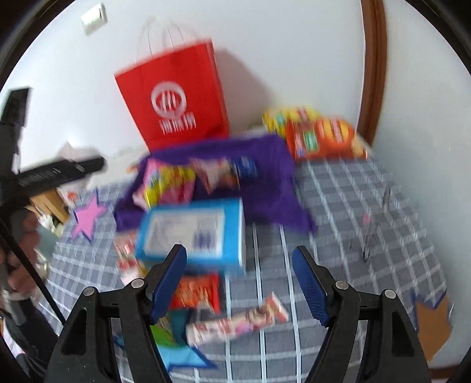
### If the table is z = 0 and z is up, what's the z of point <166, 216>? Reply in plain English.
Its height is 57 millimeters.

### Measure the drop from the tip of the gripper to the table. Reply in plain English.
I'd estimate 124 millimeters.

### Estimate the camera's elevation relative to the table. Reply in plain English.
It's 245 millimeters up.

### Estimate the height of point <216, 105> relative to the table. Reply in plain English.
Its height is 115 millimeters.

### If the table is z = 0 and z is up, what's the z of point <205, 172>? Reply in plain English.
It's 55 millimeters up.

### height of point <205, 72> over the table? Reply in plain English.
It's 199 millimeters up.

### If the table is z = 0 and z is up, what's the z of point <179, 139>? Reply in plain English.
Its height is 47 millimeters.

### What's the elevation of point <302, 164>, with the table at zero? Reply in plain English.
It's 0 millimeters up.

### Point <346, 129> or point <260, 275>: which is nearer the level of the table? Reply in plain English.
It's point <260, 275>.

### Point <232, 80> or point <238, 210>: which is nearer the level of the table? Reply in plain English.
It's point <238, 210>.

